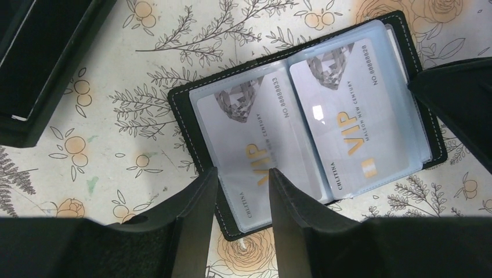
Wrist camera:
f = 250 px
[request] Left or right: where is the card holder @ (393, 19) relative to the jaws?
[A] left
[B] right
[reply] [B] right
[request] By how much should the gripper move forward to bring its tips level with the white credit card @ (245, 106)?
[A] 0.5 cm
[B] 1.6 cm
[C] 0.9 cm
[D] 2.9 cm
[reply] [D] 2.9 cm
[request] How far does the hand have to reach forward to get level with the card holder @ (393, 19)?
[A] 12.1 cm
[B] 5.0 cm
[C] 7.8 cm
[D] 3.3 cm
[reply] [C] 7.8 cm
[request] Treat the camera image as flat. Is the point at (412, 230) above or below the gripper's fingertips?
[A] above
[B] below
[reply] [B] below
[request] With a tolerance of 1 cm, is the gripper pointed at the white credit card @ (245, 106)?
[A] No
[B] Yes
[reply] [A] No
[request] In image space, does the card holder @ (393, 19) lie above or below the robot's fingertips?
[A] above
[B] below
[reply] [A] above
